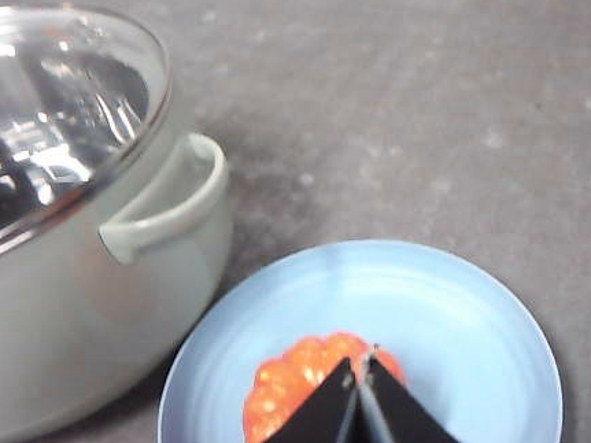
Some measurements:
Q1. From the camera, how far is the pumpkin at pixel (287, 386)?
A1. 27.7 cm.

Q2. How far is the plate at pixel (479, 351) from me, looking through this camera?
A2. 32.8 cm.

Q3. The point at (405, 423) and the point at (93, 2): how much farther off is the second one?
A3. 66.7 cm.

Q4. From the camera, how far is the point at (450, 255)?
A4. 35.2 cm.

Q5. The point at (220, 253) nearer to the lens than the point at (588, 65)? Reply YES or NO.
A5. YES.

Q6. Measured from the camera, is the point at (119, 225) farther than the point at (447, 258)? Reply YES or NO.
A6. NO.

